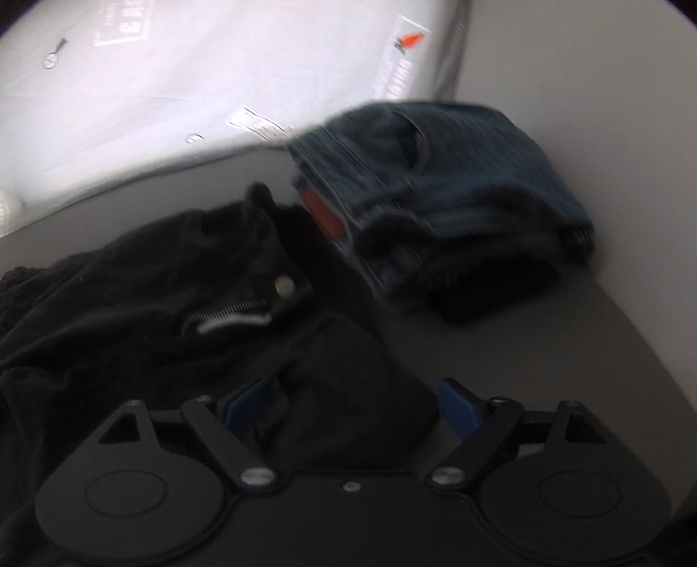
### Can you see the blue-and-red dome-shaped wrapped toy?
No.

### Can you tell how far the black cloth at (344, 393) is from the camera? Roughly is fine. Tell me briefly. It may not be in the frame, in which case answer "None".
Maybe 237 millimetres.

